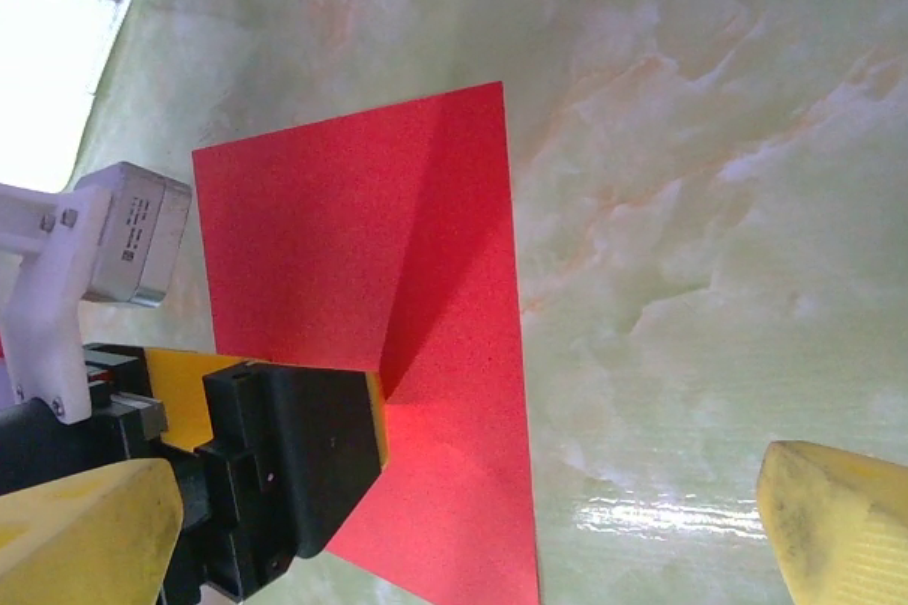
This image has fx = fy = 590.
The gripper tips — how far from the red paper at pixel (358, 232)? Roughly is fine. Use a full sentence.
The red paper is located 15 cm from the end effector's fingertips.
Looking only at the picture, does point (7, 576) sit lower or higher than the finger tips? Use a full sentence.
Point (7, 576) is lower in the picture.
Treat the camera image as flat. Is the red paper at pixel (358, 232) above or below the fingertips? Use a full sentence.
In the camera image, the red paper at pixel (358, 232) is above the fingertips.
